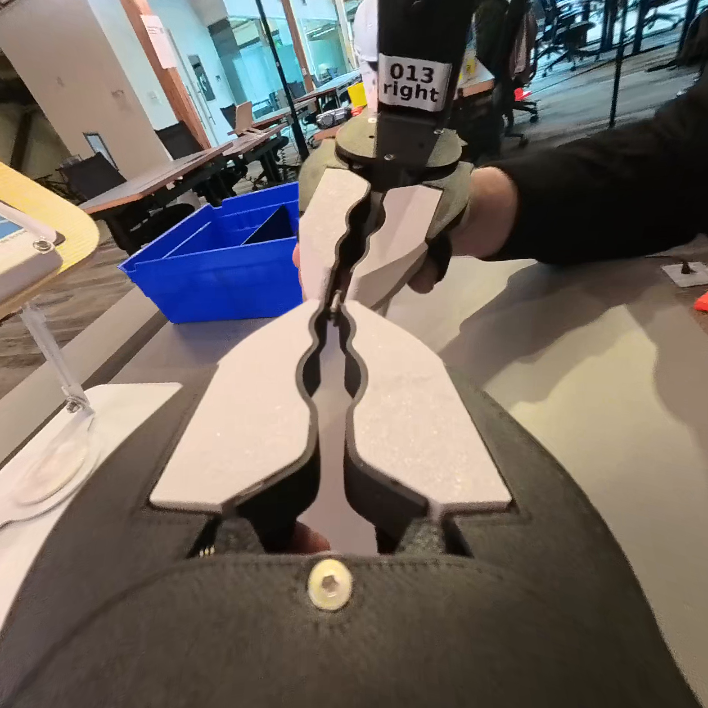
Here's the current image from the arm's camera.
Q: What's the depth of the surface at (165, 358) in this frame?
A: The depth is 43.6 centimeters.
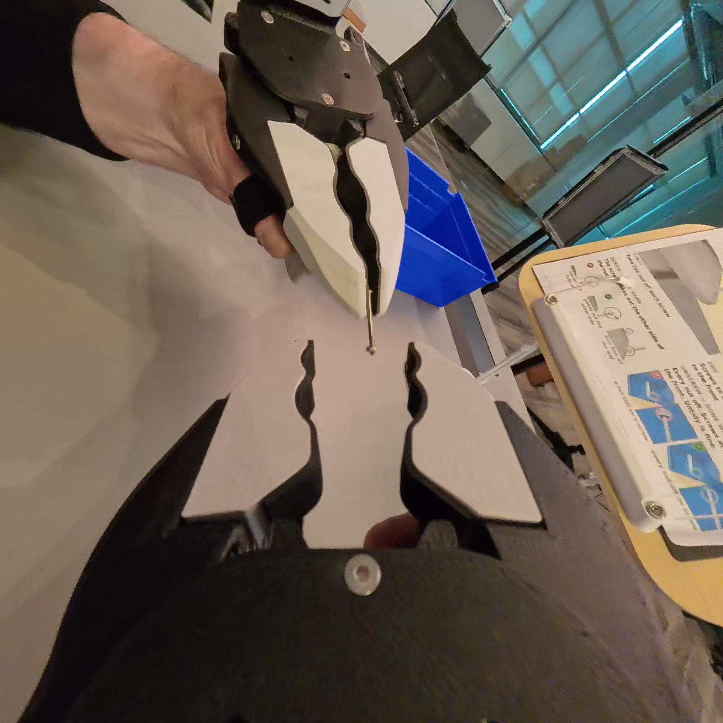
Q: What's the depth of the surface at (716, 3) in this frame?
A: The depth is 331.1 centimeters.
